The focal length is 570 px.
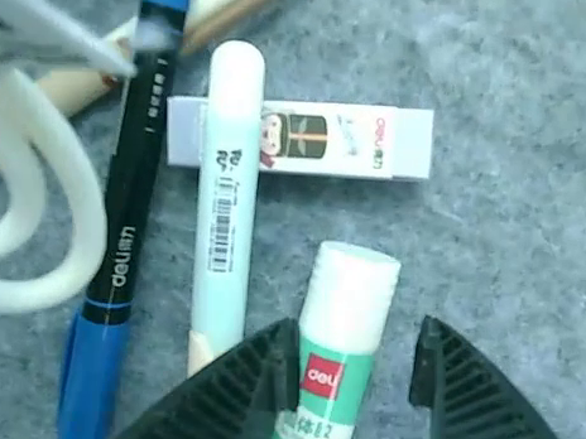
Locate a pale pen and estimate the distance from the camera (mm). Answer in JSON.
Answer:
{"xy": [227, 203], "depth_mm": 122}

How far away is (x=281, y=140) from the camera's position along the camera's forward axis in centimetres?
12.9

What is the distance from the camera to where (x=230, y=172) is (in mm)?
120

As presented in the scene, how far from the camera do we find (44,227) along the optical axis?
15.4 centimetres

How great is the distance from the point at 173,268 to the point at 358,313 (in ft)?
0.168

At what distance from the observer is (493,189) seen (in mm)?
137

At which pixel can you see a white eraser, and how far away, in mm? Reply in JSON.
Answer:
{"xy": [298, 138], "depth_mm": 128}

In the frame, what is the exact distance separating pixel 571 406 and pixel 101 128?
0.138 metres

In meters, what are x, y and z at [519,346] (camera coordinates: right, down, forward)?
(0.057, 0.032, 0.139)

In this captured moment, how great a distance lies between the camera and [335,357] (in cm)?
12.8

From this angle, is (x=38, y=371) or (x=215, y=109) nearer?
(x=215, y=109)

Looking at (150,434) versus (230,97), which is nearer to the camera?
(150,434)

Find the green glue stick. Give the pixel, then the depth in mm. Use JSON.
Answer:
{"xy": [332, 411], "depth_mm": 129}

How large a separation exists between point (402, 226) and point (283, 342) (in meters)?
0.042

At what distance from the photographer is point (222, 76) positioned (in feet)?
0.391

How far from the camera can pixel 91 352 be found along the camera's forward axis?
14.1cm

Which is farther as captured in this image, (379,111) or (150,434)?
(379,111)

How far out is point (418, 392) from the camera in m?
0.113

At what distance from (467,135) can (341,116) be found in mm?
34

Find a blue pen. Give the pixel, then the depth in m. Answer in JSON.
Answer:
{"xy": [129, 216], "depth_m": 0.136}

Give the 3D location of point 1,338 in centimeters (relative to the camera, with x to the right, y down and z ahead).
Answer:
(-7.7, 3.2, 15.8)
